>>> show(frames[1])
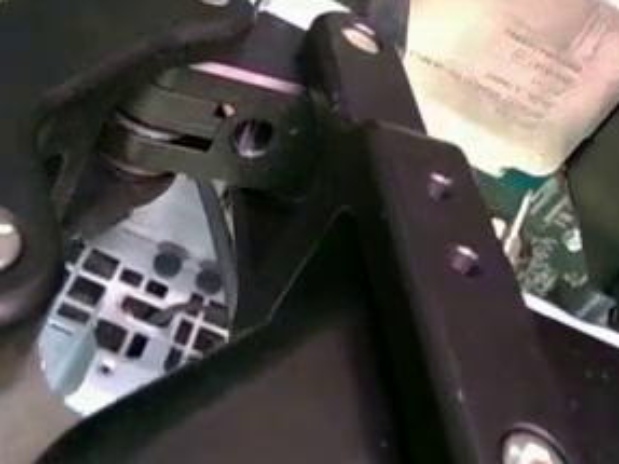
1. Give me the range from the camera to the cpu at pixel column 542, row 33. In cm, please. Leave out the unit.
13.5
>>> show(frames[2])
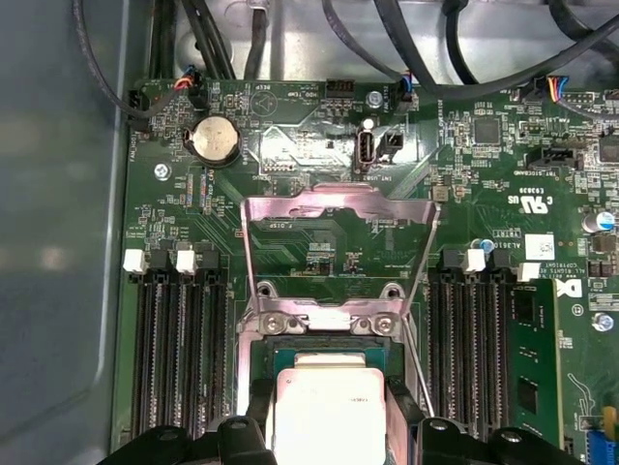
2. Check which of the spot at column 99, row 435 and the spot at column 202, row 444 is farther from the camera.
spot at column 99, row 435
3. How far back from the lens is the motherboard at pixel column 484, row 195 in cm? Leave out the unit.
17.2
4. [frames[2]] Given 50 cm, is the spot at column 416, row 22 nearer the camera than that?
Yes.
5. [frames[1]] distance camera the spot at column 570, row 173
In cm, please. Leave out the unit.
15.3
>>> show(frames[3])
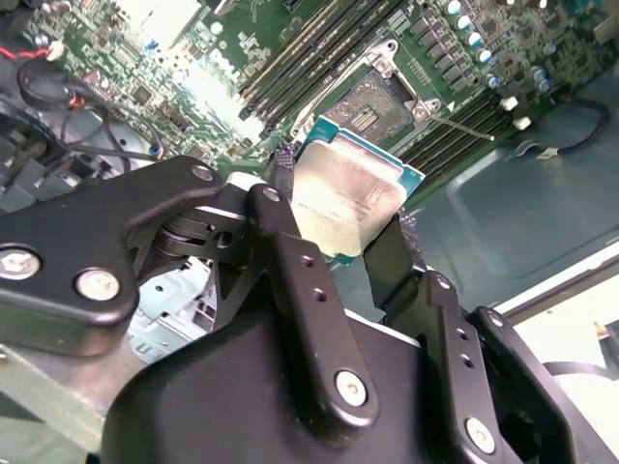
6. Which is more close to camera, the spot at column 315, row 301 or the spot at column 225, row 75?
spot at column 315, row 301
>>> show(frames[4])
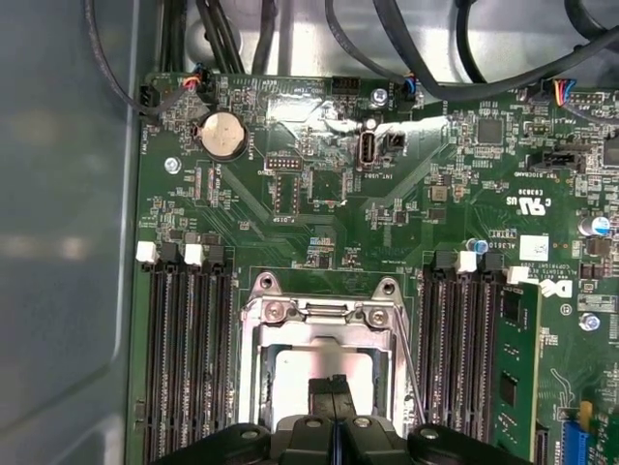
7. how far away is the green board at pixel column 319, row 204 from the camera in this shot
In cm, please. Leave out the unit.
17.7
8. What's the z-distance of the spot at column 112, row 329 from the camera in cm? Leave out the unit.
16.7
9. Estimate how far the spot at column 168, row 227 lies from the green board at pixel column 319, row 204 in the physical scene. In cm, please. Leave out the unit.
7.2
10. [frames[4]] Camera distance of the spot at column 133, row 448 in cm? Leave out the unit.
17.6
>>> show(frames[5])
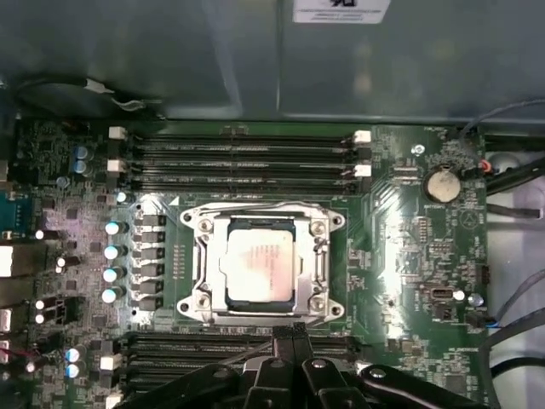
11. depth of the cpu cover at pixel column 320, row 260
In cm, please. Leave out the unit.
20.6
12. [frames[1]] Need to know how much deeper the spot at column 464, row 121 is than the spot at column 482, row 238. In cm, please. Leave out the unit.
6.8
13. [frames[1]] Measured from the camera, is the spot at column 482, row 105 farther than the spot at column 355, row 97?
Yes.
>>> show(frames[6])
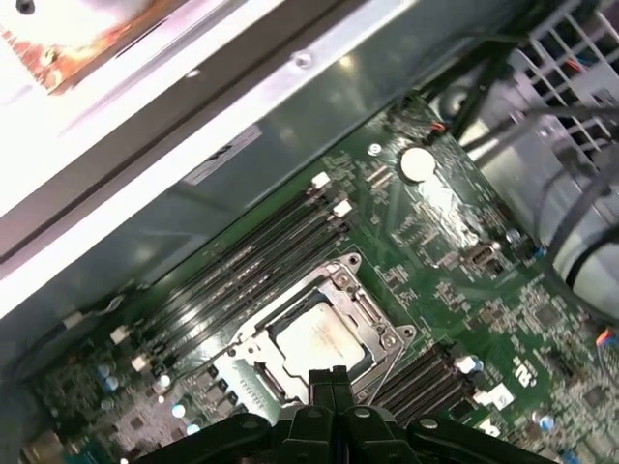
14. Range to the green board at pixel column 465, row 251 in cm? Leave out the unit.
23.6
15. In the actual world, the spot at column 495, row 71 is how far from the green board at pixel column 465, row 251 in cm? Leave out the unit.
11.8
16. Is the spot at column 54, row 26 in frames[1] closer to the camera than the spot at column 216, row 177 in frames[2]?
Yes.
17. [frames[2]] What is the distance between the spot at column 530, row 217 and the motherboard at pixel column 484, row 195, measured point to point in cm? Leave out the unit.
2.3
